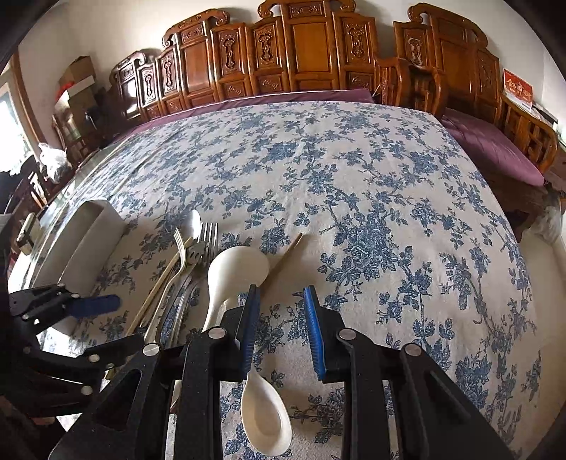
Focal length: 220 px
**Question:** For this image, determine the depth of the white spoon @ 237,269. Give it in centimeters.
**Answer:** Roughly 17.7 cm

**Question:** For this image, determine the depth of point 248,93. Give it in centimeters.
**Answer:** Roughly 104.0 cm

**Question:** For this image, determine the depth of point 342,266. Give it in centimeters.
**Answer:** Roughly 18.8 cm

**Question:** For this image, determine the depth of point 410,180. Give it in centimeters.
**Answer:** Roughly 24.8 cm

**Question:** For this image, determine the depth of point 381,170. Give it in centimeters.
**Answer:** Roughly 26.8 cm

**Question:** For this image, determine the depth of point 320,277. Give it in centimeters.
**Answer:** Roughly 18.5 cm

